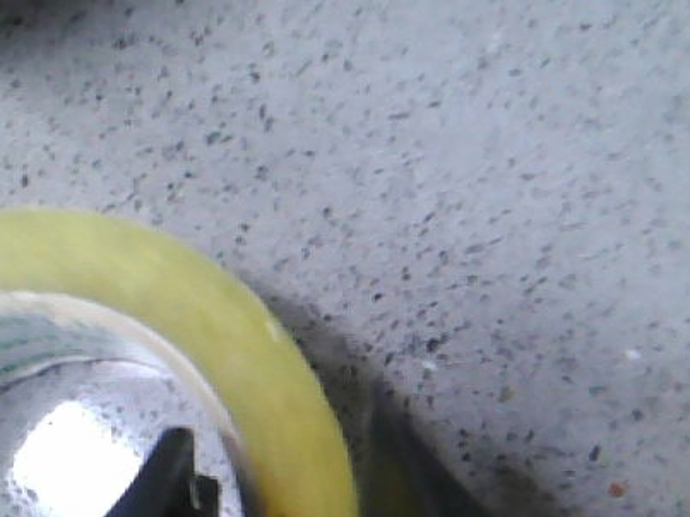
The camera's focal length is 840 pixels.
[request] I need the actual distance from pixel [142, 209] to pixel [389, 225], not the on-screen one. Answer in centimeters. Reply in plain English.
[reply] Going straight from pixel [142, 209] to pixel [389, 225] covers 5.6 centimeters.
[request] Is pixel [201, 276] less than 20 centimeters out from the lens?
[reply] yes
[request] What is the distance between pixel [463, 249] and pixel [137, 26], measured point to point (centimeters)? Reply in plain English.
[reply] The straight-line distance between pixel [463, 249] and pixel [137, 26] is 9.3 centimeters.
